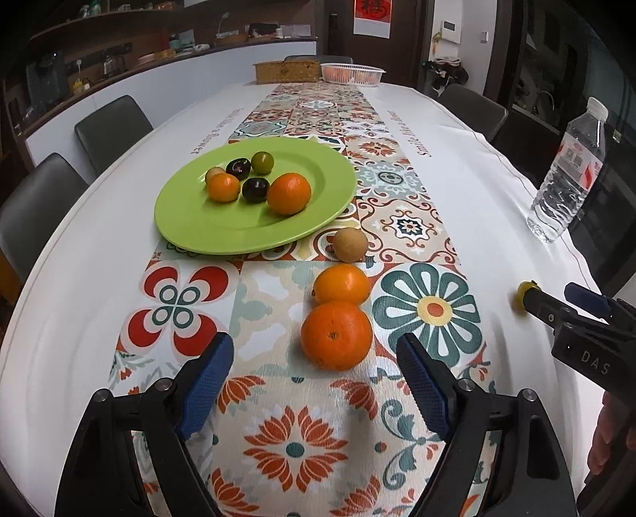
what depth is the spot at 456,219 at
Its depth is about 23.5 cm.

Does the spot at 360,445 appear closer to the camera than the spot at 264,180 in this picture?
yes

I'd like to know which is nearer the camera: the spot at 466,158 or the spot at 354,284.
The spot at 354,284.

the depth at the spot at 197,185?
Looks like 25.2 cm.

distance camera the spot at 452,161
Roughly 33.3 cm from the viewpoint.

